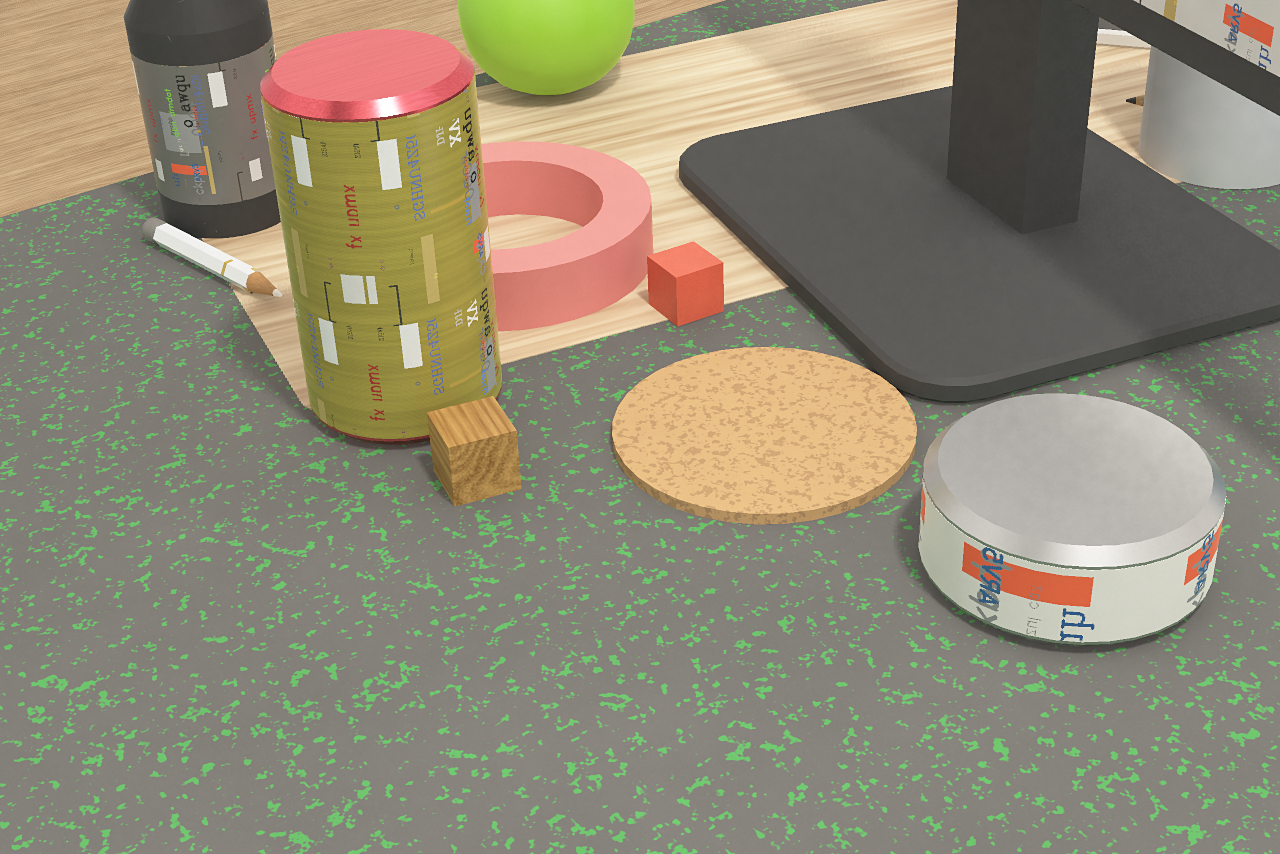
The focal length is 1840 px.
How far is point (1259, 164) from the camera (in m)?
0.74
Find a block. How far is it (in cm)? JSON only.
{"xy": [685, 283], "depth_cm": 66.1}
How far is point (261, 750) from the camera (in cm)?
48.9
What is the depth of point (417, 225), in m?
0.56
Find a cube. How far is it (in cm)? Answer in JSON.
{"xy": [474, 450], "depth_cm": 57.2}
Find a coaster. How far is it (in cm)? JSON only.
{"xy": [764, 435], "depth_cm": 60.0}
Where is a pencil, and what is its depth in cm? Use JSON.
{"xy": [208, 257], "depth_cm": 71.0}
